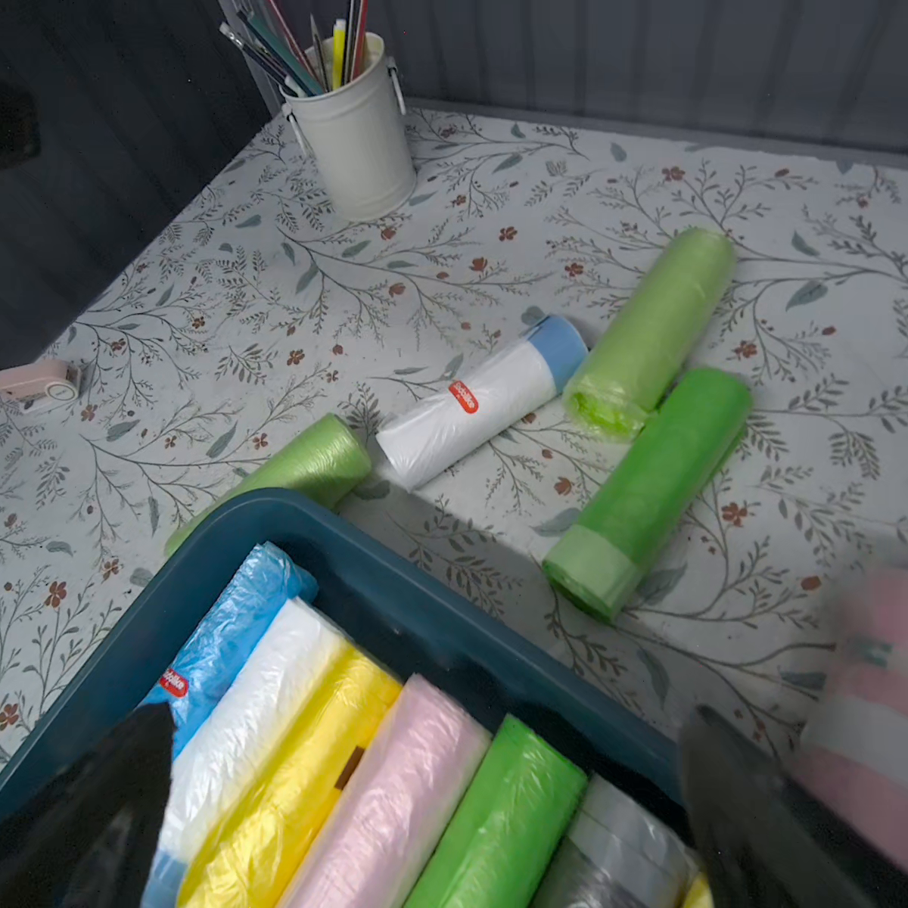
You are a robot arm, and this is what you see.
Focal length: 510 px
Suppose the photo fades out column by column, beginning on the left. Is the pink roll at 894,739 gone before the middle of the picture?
no
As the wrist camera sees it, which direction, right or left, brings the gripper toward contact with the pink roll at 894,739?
right
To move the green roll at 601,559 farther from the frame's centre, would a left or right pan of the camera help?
left
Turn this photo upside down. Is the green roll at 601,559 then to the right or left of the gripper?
left
